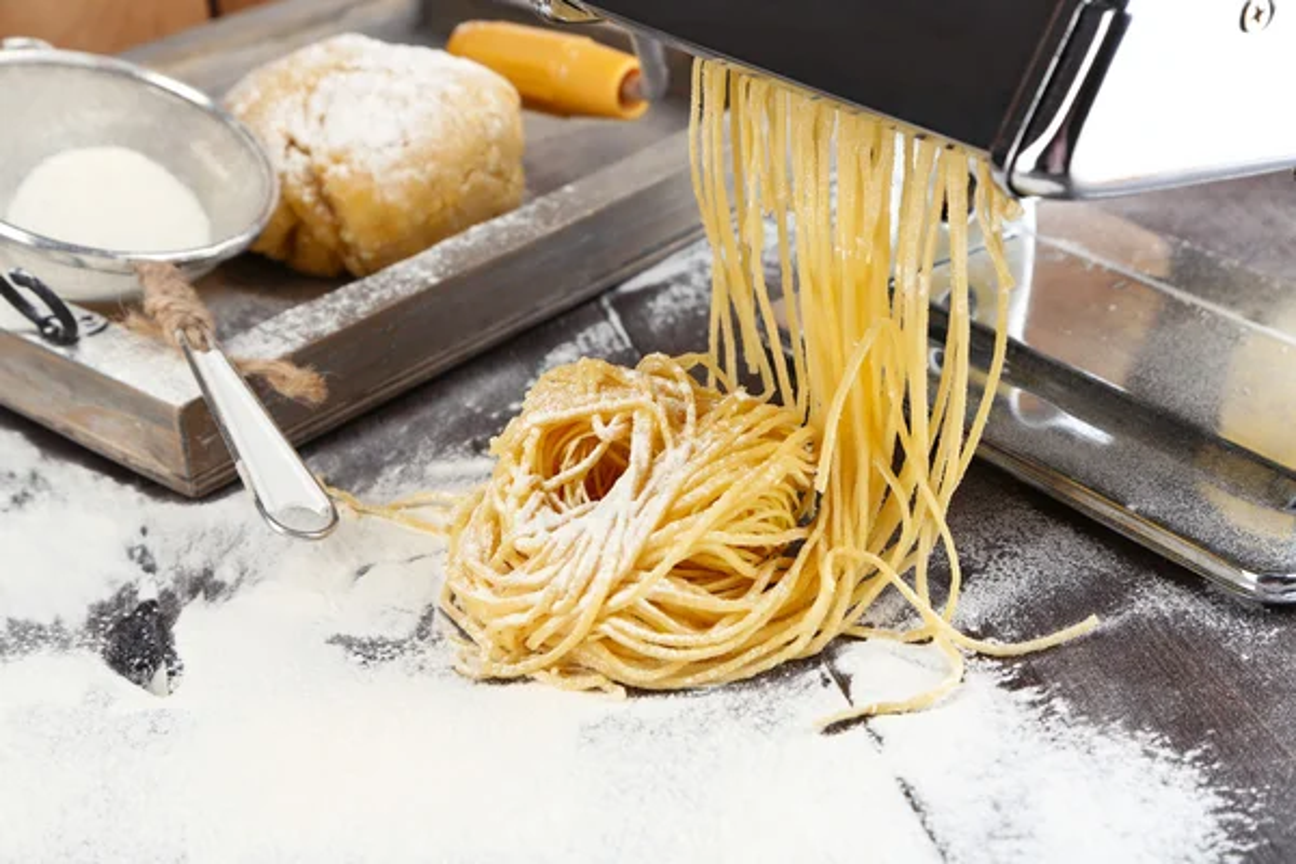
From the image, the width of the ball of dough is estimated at 11.2 cm.
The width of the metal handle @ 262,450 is 2.0 cm.
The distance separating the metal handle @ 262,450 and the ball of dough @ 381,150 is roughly 21.2 cm.
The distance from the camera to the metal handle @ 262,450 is 79.1 cm.
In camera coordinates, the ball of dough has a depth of 95.8 cm.
